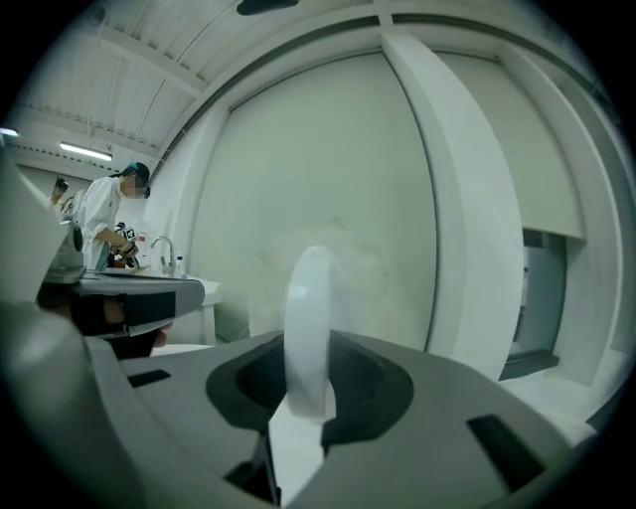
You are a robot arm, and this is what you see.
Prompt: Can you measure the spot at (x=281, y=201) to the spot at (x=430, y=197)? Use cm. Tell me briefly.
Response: The 3D distance between the spot at (x=281, y=201) and the spot at (x=430, y=197) comes to 59.0 cm.

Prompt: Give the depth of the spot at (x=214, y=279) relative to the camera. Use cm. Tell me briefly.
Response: The spot at (x=214, y=279) is at a depth of 77.1 cm.

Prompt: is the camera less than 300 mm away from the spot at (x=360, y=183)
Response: no

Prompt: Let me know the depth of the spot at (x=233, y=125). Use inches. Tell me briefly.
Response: Seen from the camera, the spot at (x=233, y=125) lies at a depth of 39.2 in.

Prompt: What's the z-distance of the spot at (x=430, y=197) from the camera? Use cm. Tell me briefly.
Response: The spot at (x=430, y=197) has a depth from the camera of 41.8 cm.

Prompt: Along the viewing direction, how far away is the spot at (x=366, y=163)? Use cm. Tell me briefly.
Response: In this image, the depth of the spot at (x=366, y=163) is roughly 52.3 cm.

